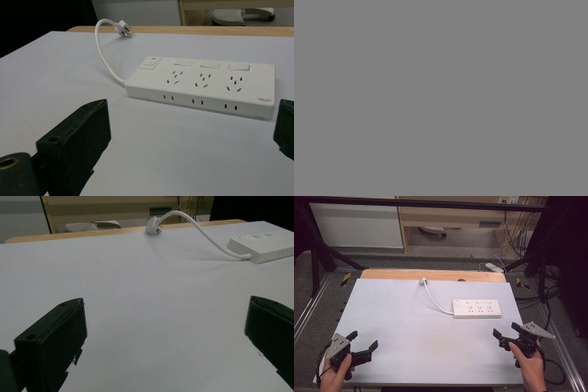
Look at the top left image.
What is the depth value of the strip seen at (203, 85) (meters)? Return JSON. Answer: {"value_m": 0.256}
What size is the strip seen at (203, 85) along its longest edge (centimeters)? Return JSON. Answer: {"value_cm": 21.2}
